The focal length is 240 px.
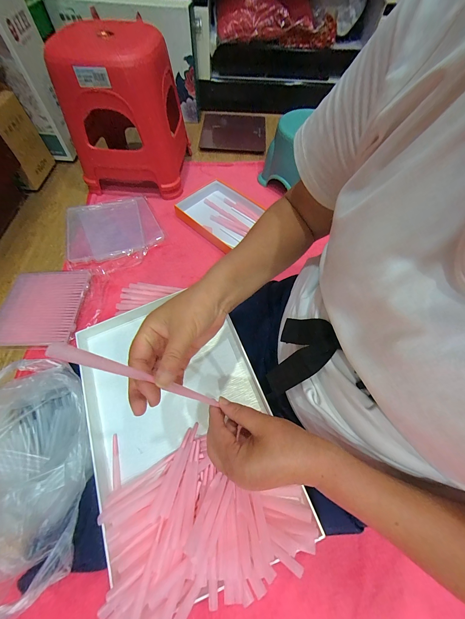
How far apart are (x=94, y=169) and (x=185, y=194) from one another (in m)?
0.28

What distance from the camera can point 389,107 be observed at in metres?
0.17

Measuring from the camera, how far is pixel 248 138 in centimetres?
115.2

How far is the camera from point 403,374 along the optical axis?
0.17 metres

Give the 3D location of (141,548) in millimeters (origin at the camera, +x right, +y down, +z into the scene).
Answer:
(-107, 284, 289)

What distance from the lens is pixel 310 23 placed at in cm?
92.5

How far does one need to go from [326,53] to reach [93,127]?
3.140 feet

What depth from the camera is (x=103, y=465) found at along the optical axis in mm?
353

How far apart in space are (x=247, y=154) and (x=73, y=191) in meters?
0.64

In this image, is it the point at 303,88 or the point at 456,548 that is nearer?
the point at 456,548

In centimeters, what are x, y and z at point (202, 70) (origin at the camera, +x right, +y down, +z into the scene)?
(-12.0, -96.8, 98.5)

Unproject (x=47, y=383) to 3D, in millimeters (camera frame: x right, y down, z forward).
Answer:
(-290, 116, 383)

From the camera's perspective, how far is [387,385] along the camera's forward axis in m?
0.18

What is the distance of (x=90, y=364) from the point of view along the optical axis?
189 millimetres

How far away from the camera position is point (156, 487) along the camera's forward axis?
1.058ft

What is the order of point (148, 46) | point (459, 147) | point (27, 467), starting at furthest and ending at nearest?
point (148, 46), point (27, 467), point (459, 147)

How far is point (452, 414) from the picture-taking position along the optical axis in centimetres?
15.1

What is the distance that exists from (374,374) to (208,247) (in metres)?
0.62

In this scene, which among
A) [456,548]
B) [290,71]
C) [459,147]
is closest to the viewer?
[459,147]

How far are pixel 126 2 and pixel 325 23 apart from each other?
71.3 cm

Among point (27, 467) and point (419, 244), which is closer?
point (419, 244)

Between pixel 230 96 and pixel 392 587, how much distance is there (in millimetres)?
1539

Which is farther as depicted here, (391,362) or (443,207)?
(391,362)
